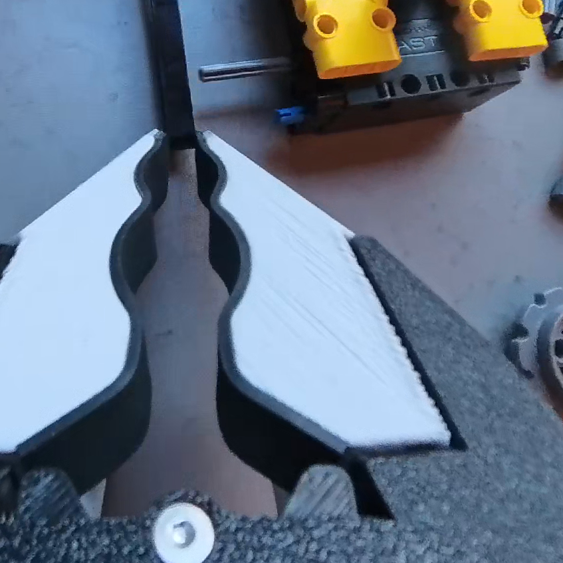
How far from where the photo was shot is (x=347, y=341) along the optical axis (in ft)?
0.270

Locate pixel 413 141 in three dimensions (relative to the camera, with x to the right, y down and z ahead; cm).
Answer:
(4.1, -4.7, 18.0)

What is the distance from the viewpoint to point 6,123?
13.7 cm

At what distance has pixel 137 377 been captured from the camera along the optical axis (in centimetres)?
7.3

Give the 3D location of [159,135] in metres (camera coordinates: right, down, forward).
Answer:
(-0.031, -0.037, 0.126)

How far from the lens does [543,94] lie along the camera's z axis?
0.649 feet

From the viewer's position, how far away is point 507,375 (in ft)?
0.269

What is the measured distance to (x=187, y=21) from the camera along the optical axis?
0.157 metres

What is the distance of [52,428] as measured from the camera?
2.55 inches

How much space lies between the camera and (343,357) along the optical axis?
0.263 ft

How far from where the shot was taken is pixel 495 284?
0.184 m
